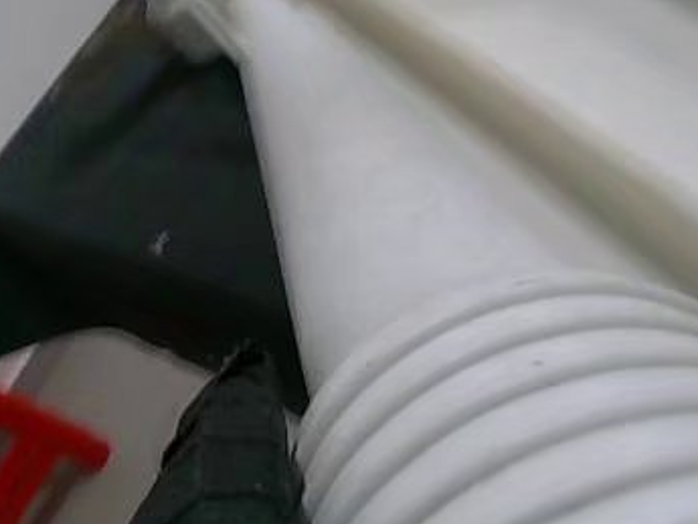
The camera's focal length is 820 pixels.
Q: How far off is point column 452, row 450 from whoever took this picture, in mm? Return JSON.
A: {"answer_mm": 73}
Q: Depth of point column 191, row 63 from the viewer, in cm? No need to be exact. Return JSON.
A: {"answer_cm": 44}
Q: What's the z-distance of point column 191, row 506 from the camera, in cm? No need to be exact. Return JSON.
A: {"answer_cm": 7}
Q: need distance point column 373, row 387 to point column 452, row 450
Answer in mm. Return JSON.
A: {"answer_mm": 10}
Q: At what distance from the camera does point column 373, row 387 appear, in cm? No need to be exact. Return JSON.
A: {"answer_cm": 8}
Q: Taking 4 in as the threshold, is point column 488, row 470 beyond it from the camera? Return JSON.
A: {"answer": false}
